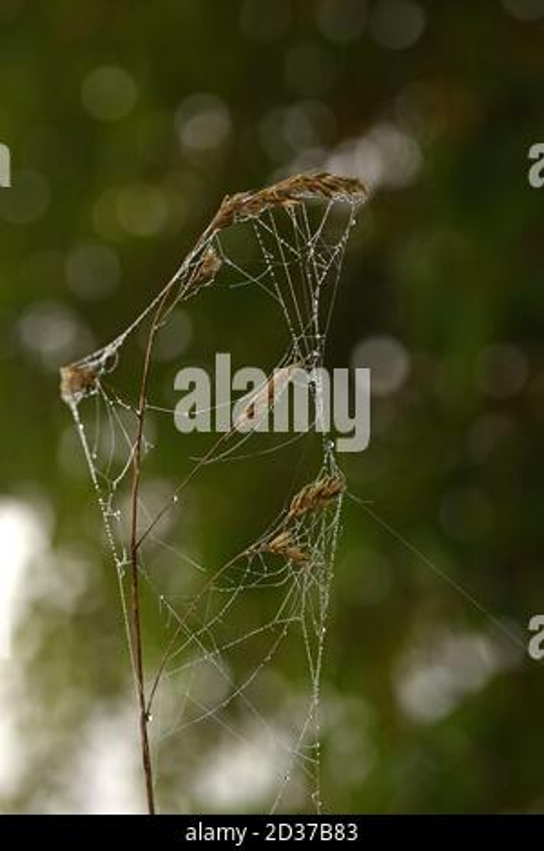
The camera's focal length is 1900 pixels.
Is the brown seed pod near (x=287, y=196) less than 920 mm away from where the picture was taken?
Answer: Yep
